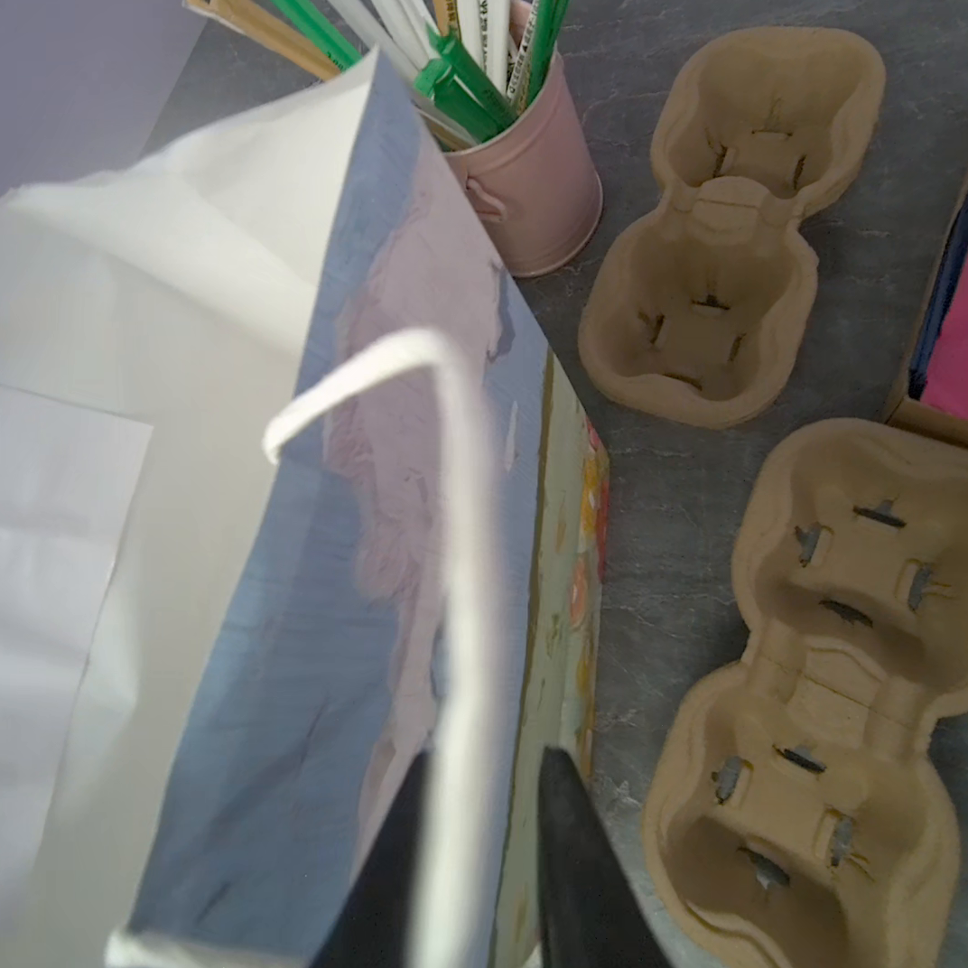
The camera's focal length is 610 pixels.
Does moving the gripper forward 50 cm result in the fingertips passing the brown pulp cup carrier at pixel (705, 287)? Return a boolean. True
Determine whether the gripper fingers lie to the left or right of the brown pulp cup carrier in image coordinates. Left
